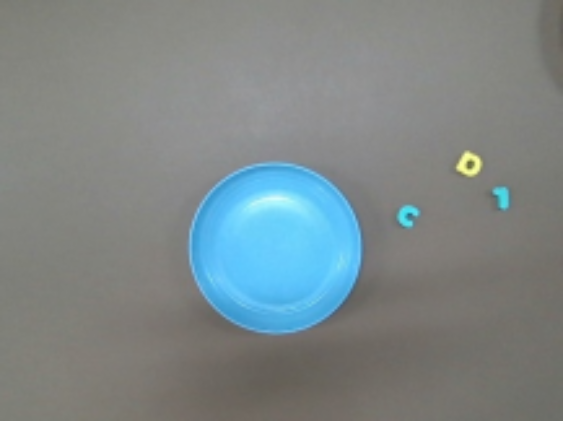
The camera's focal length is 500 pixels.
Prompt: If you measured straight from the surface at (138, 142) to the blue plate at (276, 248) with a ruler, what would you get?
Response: 8.0 in

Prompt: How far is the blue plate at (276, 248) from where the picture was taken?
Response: 22.9 in

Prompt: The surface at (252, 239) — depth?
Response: 22.9 in

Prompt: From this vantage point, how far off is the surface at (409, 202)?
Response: 22.9 in

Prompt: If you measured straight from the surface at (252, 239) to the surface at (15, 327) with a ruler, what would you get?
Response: 12.4 in

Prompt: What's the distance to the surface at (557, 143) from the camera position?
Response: 22.6 in

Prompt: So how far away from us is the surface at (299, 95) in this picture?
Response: 22.8 in

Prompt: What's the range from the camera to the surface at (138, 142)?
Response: 23.1 in

